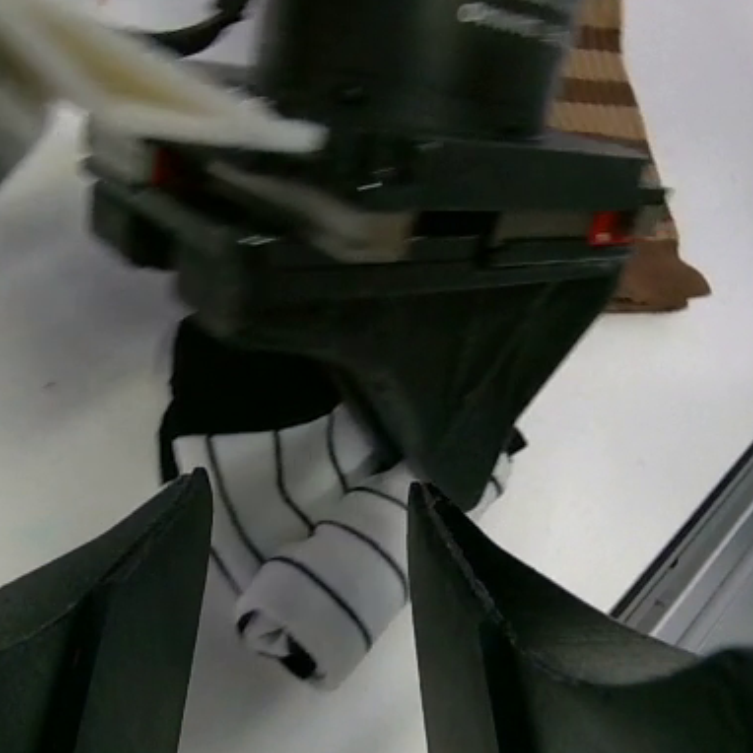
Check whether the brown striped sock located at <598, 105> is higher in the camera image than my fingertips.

yes

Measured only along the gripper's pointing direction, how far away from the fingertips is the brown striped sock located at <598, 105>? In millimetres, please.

roughly 206 millimetres

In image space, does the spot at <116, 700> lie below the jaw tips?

yes

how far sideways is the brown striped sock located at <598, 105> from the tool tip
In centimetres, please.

right by 10.6 centimetres

